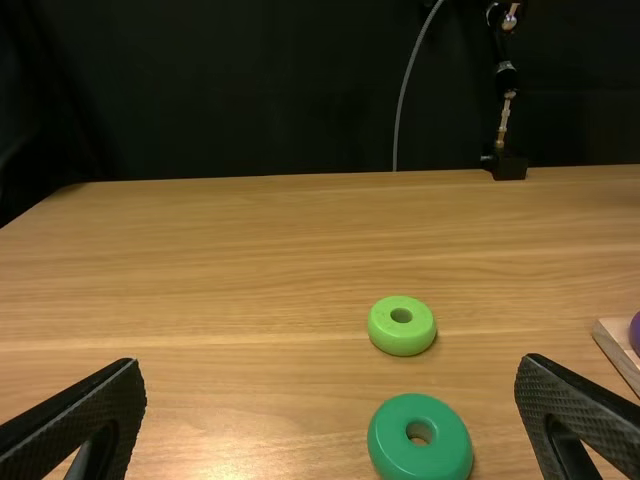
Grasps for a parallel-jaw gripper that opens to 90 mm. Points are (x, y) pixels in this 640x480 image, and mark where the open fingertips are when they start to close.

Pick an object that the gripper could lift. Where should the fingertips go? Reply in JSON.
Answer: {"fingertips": [[355, 325], [448, 337]]}

